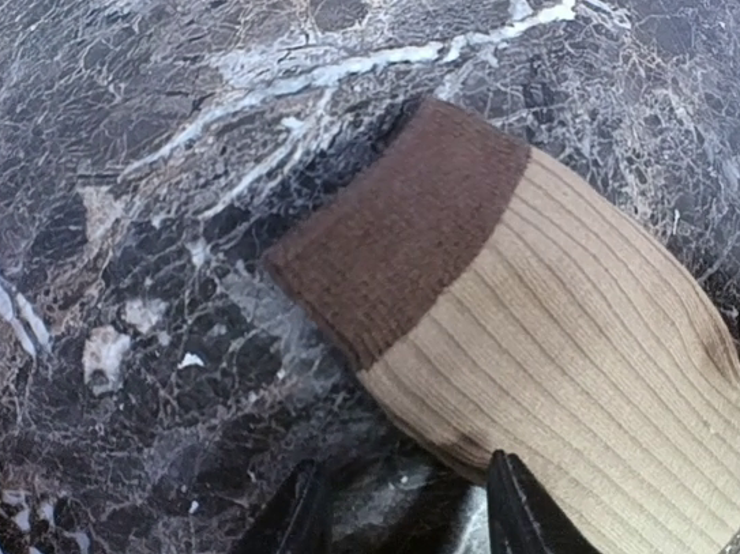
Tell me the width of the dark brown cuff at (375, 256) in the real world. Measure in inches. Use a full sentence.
Side to side, the width of the dark brown cuff at (375, 256) is about 1.2 inches.
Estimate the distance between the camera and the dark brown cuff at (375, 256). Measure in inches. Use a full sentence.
The dark brown cuff at (375, 256) has a depth from the camera of 3.9 inches.
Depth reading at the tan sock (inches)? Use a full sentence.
Seen from the camera, the tan sock lies at a depth of 4.0 inches.
